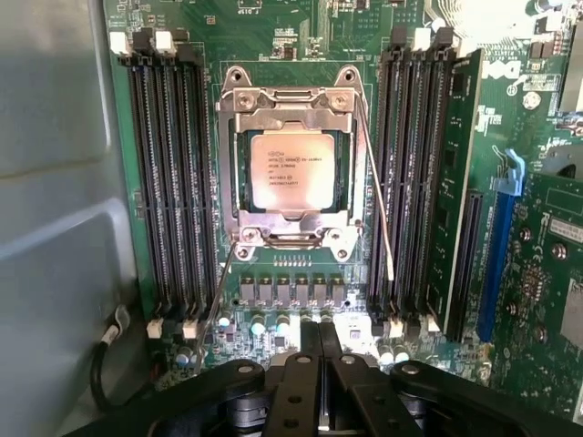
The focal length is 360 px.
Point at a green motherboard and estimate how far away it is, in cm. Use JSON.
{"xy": [448, 84], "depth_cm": 17.2}
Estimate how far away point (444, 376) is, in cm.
9.5
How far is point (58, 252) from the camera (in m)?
0.145
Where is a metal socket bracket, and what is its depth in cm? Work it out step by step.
Location: (248, 106)
Endpoints: (293, 88), (294, 249)
Size in pixels = √((294 − 293)² + (249 − 88)²) = 161 px
True size ≈ 8.3 cm
Distance from the camera = focal length × true size ÷ size in pixels = 360 × 8.3 ÷ 161 = 18.6 cm
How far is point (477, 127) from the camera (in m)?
0.185
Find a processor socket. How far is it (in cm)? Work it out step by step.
Location: (292, 161)
Endpoints: (250, 172), (334, 172)
Size in pixels = 334 − 250 = 84 px
True size ≈ 4.3 cm
Distance from the camera = focal length × true size ÷ size in pixels = 360 × 4.3 ÷ 84 = 18.4 cm
